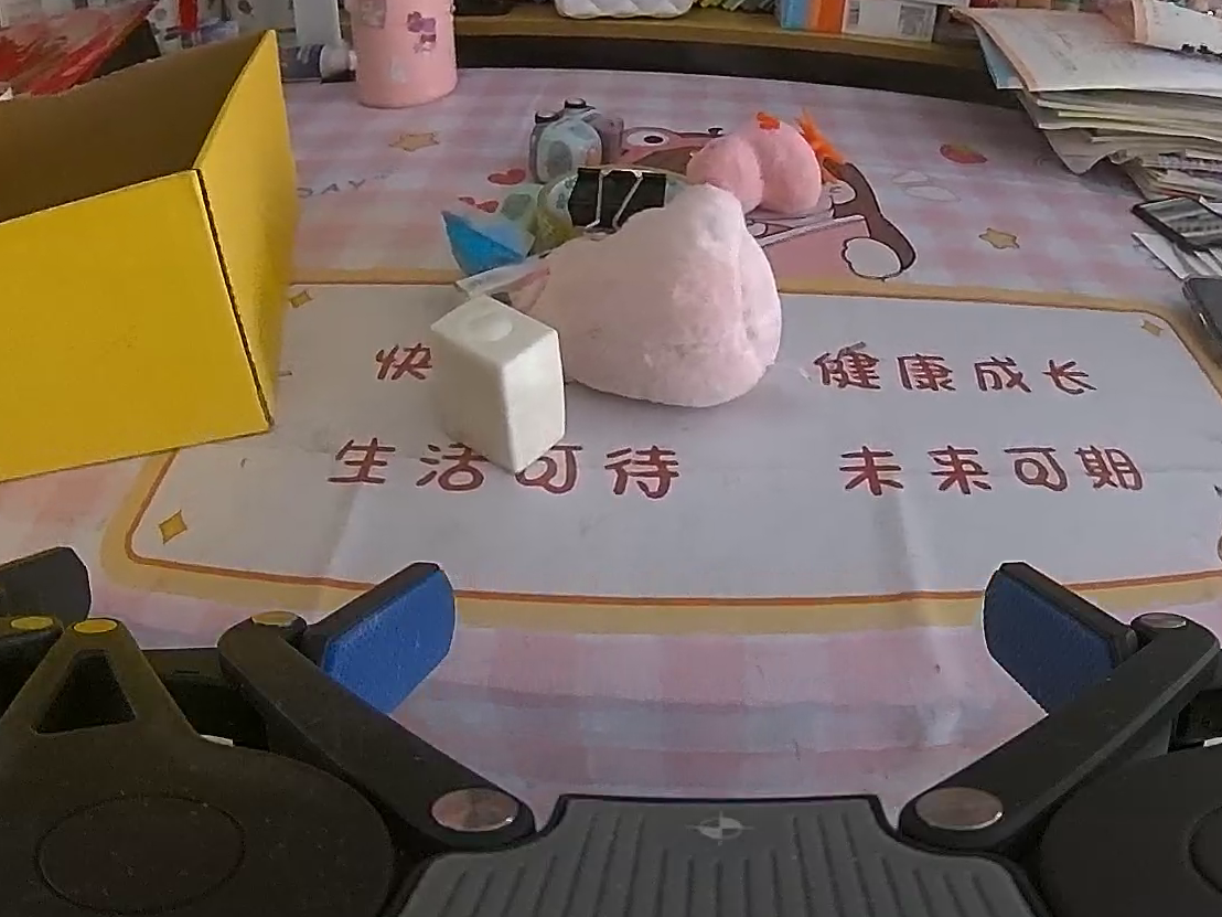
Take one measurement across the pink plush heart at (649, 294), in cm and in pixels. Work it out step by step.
Actual size ≈ 7.8 cm
Edge pixels: (617, 231), (706, 407)
Size in the image = √((706 − 617)² + (407 − 231)²) = 197 px
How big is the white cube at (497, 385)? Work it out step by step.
Actual size ≈ 6.3 cm
Edge pixels: (493, 299), (502, 467)
Size in the image = √((502 − 493)² + (467 − 299)²) = 168 px
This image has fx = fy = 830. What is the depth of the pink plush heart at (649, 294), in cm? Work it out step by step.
Depth = focal length × actual size / size in the image = 830 × 7.8 / 197 = 32.9 cm
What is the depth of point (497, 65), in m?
0.735
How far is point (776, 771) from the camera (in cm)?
22.0
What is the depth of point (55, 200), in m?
0.382
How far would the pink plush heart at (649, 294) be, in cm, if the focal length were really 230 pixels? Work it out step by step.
Depth = focal length × actual size / size in the image = 230 × 7.8 / 197 = 9.1 cm
